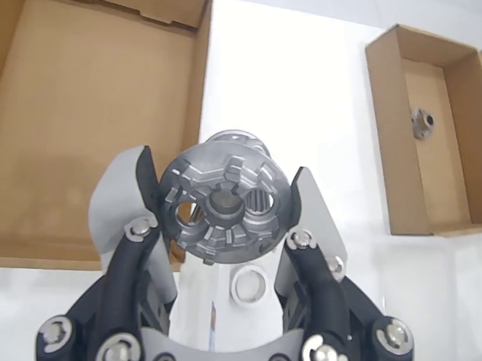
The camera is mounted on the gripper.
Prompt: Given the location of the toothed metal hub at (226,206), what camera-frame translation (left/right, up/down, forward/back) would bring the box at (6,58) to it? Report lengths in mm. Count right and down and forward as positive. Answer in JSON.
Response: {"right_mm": 234, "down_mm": 142, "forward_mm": -176}

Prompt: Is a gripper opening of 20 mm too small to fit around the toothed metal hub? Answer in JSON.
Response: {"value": true}

